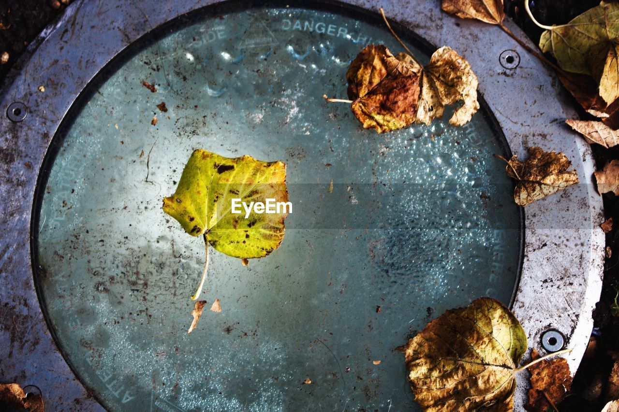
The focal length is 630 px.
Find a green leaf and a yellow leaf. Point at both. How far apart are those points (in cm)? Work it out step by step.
Green leaf: at (216, 204), depth ~ 32.6 cm
Yellow leaf: at (466, 358), depth ~ 33.4 cm
Difference in the image plane ~ 15.5 cm
Depth difference = 33.4 - 32.6 = 0.8 cm
Distance = sqrt(difference in the image plane**2 + depth difference**2) = sqrt(15.5**2 + 0.8**2) = 15.5 cm
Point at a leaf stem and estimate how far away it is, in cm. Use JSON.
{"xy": [203, 271], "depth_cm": 34.4}
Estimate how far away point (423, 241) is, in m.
0.34
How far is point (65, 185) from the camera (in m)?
0.34
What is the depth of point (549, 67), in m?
0.35
